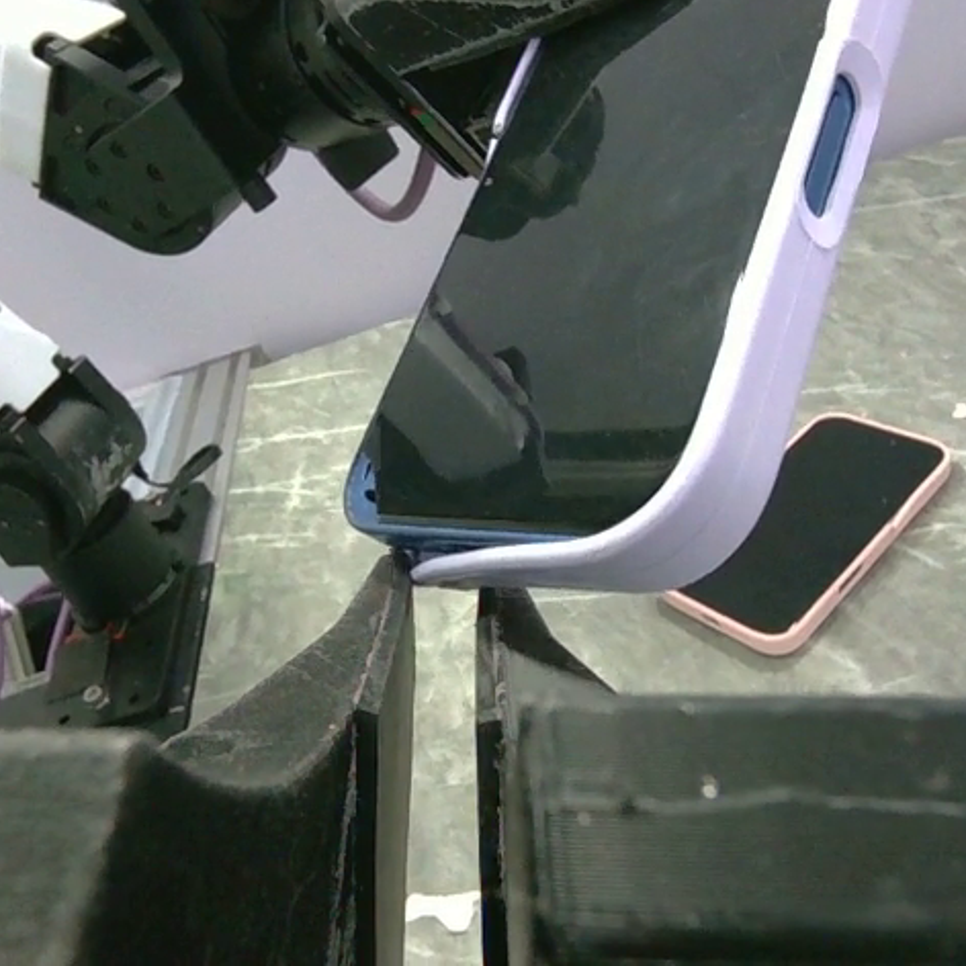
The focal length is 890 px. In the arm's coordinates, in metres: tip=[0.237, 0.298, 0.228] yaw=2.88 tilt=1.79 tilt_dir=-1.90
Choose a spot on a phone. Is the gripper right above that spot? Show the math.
Phone: at (860, 469)
Where the gripper would land: (460, 582)
Offset right in the picture ≈ 0.138 m
Offset up in the picture ≈ 0.244 m
Picture right, in the arm's axes = (cos(yaw), sin(yaw)) = (cos(2.88), sin(2.88)) = (-0.966, 0.259)
Picture up, in the arm's axes = (-sin(yaw), cos(yaw)) = (-0.259, -0.966)
Move = offset right × picture right + offset up × picture up = 0.138 × (-0.966, 0.259) + 0.244 × (-0.259, -0.966) = (-0.197, -0.200) m
Goal = tip + move = (0.237, 0.298) + (-0.197, -0.200) = (0.040, 0.098) m
Length of the move = √((-0.197)² + (-0.200)²) = 0.281 m
Lined up (within 0.02 m)? 0.281 ≥ 0.02, so no
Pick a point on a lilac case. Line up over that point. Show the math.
Lilac case: at (674, 541)
Where the gripper would land: (460, 582)
Offset right in the picture ≈ 0.035 m
Offset up in the picture ≈ -0.040 m (measured in the arm's xy plane; from this camera angle, the point appears above the landing spot)
Picture right, in the arm's axes = (cos(yaw), sin(yaw)) = (cos(2.88), sin(2.88)) = (-0.966, 0.259)
Picture up, in the arm's axes = (-sin(yaw), cos(yaw)) = (-0.259, -0.966)
Move = offset right × picture right + offset up × picture up = 0.035 × (-0.966, 0.259) + (-0.040) × (-0.259, -0.966) = (-0.023, 0.048) m
Goal = tip + move = (0.237, 0.298) + (-0.023, 0.048) = (0.214, 0.346) m
Length of the move = √((-0.023)² + 0.048²) = 0.053 m
Already lined up (within 0.02 m)? 0.053 ≥ 0.02, so no
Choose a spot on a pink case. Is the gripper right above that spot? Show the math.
Pink case: at (782, 643)
Where the gripper would land: (460, 582)
Offset right in the picture ≈ 0.076 m
Offset up in the picture ≈ 0.150 m (measured in the arm's xy plane; from this camera angle, the point appears below the landing spot)
Picture right, in the arm's axes = (cos(yaw), sin(yaw)) = (cos(2.88), sin(2.88)) = (-0.966, 0.259)
Picture up, in the arm's axes = (-sin(yaw), cos(yaw)) = (-0.259, -0.966)
Move = offset right × picture right + offset up × picture up = 0.076 × (-0.966, 0.259) + 0.150 × (-0.259, -0.966) = (-0.112, -0.125) m
Goal = tip + move = (0.237, 0.298) + (-0.112, -0.125) = (0.125, 0.173) m
Length of the move = √((-0.112)² + (-0.125)²) = 0.168 m
Lined up (within 0.02 m)? 0.168 ≥ 0.02, so no
